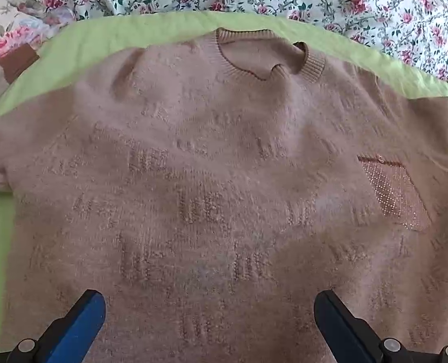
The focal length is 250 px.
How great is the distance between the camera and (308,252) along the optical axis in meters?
0.148

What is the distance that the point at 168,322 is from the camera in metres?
0.114

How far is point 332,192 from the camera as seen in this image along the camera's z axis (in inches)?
7.14

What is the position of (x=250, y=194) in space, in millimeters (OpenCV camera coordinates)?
(17, 8, 162)

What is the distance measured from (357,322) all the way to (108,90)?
0.253 metres

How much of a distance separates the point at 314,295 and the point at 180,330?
0.079 metres

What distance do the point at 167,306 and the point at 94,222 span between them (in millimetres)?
66

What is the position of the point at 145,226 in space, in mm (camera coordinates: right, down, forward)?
(-46, 26, 140)

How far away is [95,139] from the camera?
0.170 m

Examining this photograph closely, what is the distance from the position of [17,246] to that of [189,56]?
25.2 cm

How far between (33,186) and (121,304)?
10.8 centimetres

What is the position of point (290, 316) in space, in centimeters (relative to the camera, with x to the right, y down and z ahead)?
(3.8, 7.4, 12.2)

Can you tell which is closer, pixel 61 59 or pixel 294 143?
pixel 294 143

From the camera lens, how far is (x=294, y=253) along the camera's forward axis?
14.7 cm

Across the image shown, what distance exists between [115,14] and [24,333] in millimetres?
497

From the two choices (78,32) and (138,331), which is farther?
(78,32)

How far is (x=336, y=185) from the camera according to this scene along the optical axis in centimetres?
18.7

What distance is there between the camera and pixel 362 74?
0.307 metres

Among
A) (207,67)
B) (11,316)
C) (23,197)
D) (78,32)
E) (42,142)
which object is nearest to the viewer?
(11,316)

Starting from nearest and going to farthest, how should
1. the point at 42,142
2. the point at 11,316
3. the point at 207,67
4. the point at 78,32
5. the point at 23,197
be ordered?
the point at 11,316, the point at 23,197, the point at 42,142, the point at 207,67, the point at 78,32

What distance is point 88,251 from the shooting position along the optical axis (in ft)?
0.403

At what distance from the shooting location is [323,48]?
0.352 metres

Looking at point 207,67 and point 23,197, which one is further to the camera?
point 207,67
